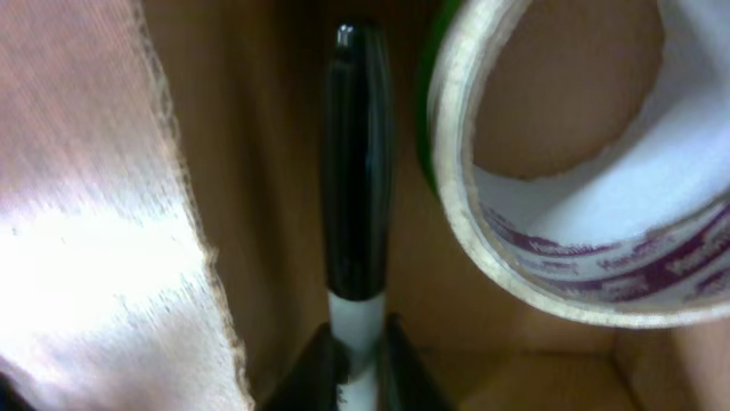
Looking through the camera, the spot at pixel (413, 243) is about 6.6 inches away.
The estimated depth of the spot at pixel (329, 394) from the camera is 2.5 inches.
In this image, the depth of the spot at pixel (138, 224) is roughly 7.2 inches.
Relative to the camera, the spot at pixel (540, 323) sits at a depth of 7.1 inches.
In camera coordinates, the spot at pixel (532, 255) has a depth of 3.7 inches.
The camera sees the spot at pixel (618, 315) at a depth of 3.2 inches.
